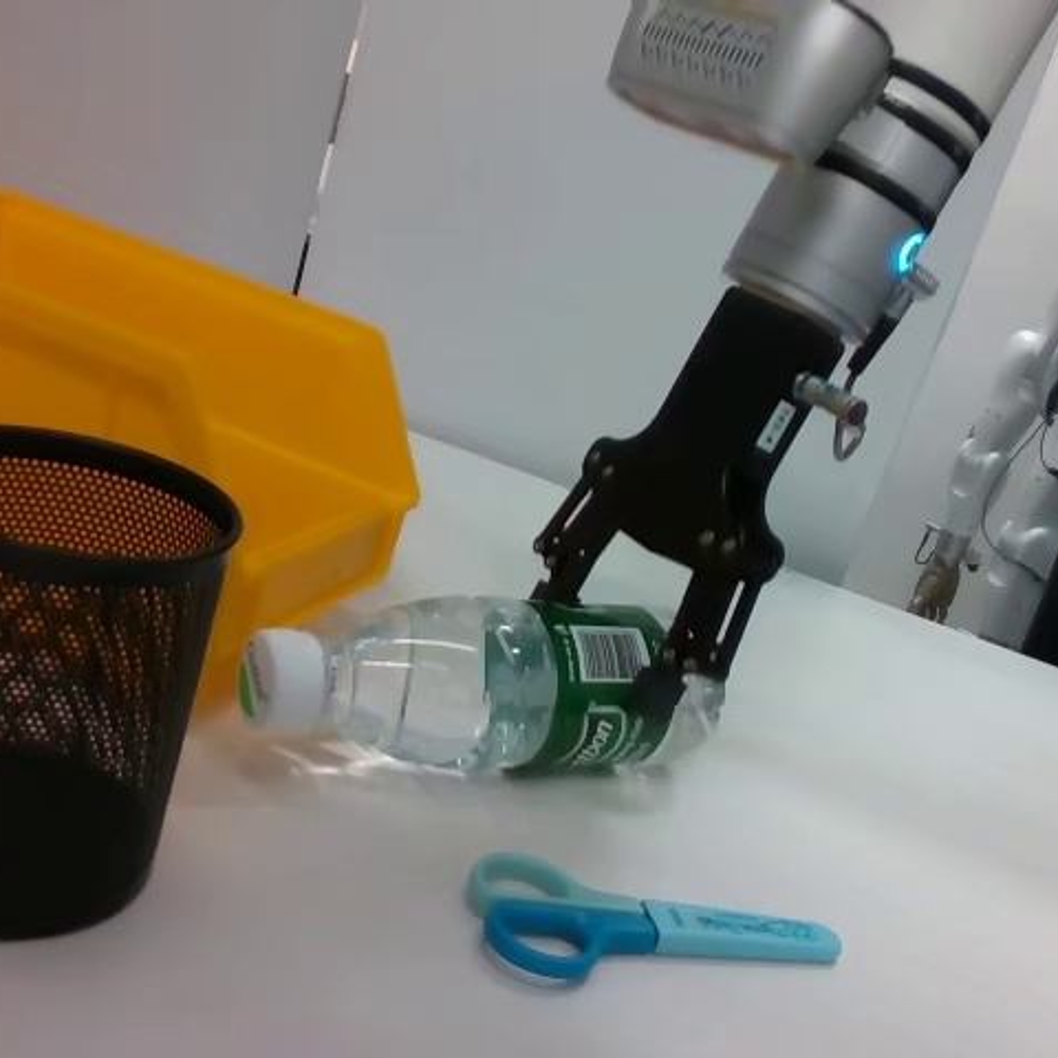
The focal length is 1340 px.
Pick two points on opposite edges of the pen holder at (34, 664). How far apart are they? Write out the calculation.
Actual size ≈ 12.9 cm
Opposite edges: (49, 935), (63, 432)
Size in the image = √((63 − 49)² + (935 − 432)²) = 503 px
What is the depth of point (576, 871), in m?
0.436
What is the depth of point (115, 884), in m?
0.344
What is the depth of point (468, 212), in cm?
86.0
